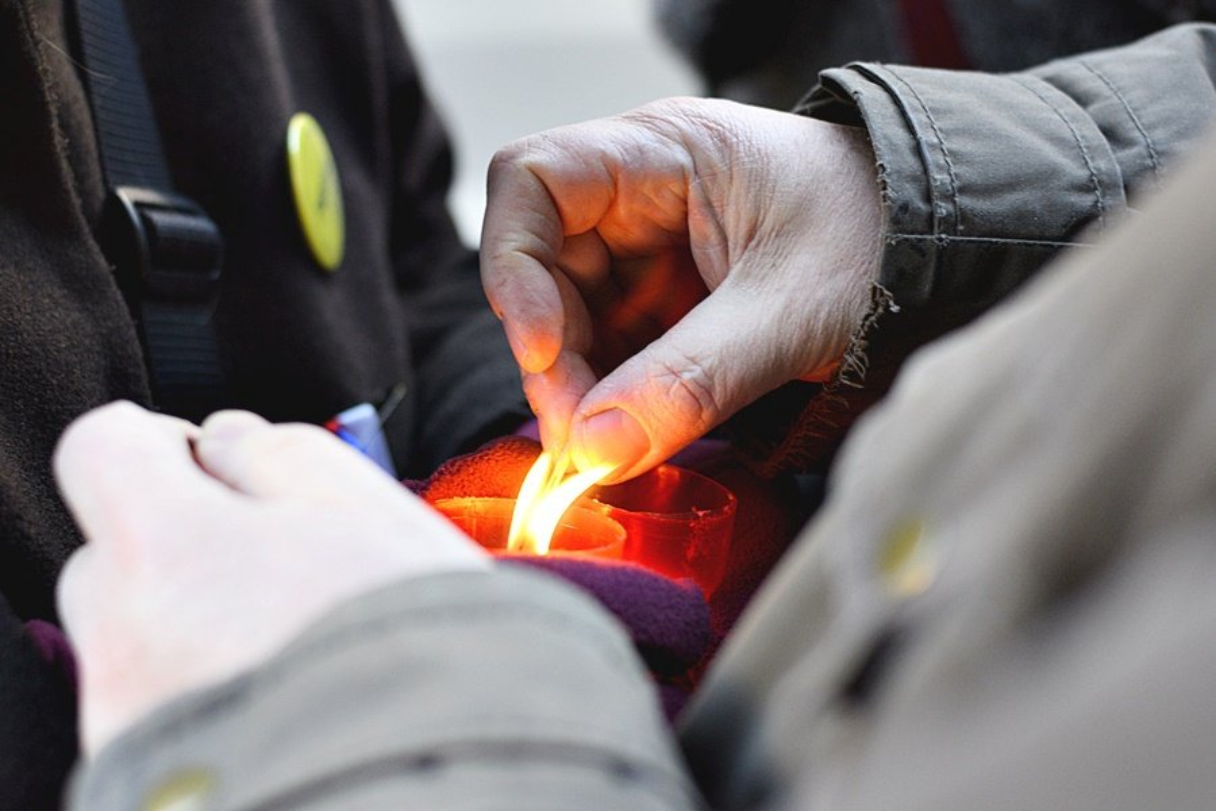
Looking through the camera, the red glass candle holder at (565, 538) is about 18.0 inches away.
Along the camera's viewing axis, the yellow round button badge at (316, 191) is 24.1 inches out.
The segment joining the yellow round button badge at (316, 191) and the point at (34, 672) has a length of 10.2 inches.
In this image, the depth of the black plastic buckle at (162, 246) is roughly 21.2 inches.
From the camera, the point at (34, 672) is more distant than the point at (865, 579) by 2.8 inches.
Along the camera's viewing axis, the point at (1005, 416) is 12.3 inches out.
